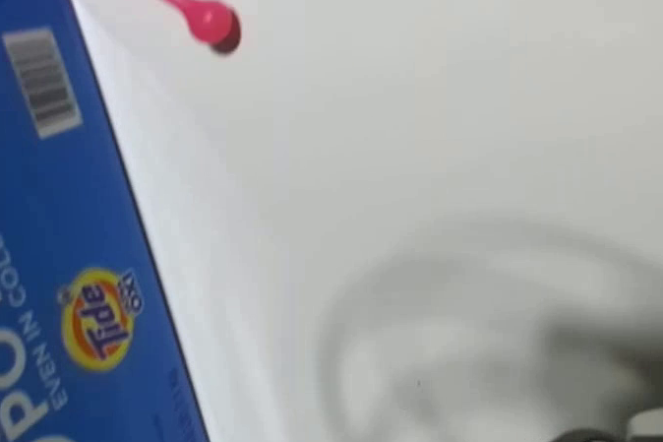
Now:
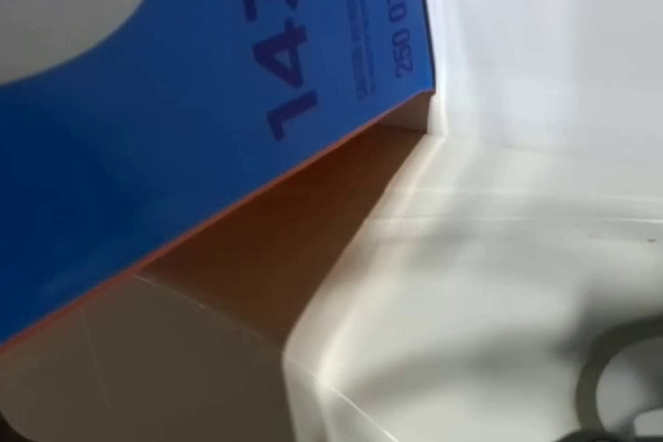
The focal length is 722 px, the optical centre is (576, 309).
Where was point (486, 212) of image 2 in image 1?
out of view
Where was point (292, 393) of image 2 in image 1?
out of view
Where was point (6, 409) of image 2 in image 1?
out of view
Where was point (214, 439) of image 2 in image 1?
out of view
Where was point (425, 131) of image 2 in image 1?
out of view
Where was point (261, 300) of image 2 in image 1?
out of view
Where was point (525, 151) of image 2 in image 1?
out of view
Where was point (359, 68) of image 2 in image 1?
out of view
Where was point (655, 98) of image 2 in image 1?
out of view
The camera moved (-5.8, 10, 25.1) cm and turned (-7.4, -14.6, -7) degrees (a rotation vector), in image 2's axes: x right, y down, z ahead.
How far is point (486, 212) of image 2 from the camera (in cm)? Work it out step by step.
In image 1: out of view, so can't triangulate
Depth by eye ≈ 22.0 cm
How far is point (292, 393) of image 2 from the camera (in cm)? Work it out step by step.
In image 1: out of view, so can't triangulate
Depth by eye ≈ 21.1 cm
